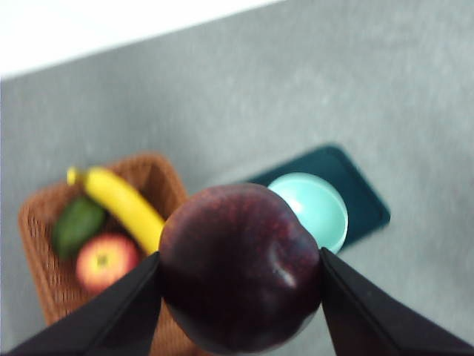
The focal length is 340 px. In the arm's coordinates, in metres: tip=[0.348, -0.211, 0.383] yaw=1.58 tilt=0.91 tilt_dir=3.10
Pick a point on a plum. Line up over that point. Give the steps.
Plum: at (238, 297)
Spot straight below the gripper: (245, 259)
Error right in the image ≈ -0.003 m
Error up in the image ≈ -0.018 m
Image right, in the arm's axes = (cos(yaw), sin(yaw)) = (cos(1.58), sin(1.58)) = (-0.009, 1.000)
Image up, in the arm's axes = (-sin(yaw), cos(yaw)) = (-1.000, -0.009)
Move = error right × image right + error up × image up = -0.003 × (-0.009, 1.000) + (-0.018) × (-1.000, -0.009) = (0.018, -0.003) m
New position = tip + move = (0.348, -0.211) + (0.018, -0.003) = (0.366, -0.214) m
Length of the move = √(0.018² + (-0.003)²) = 0.018 m
Lined up before moving (within 0.02 m)? 0.018 < 0.02, so yes
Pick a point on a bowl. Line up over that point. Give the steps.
Bowl: at (314, 207)
Spot straight below the gripper: (245, 259)
Error right in the image ≈ 0.126 m
Error up in the image ≈ 0.184 m
Image right, in the arm's axes = (cos(yaw), sin(yaw)) = (cos(1.58), sin(1.58)) = (-0.009, 1.000)
Image up, in the arm's axes = (-sin(yaw), cos(yaw)) = (-1.000, -0.009)
Move = error right × image right + error up × image up = 0.126 × (-0.009, 1.000) + 0.184 × (-1.000, -0.009) = (-0.185, 0.124) m
New position = tip + move = (0.348, -0.211) + (-0.185, 0.124) = (0.163, -0.087) m
Length of the move = √((-0.185)² + 0.124²) = 0.223 m
Lined up before moving (within 0.02 m)? 0.223 ≥ 0.02, so no
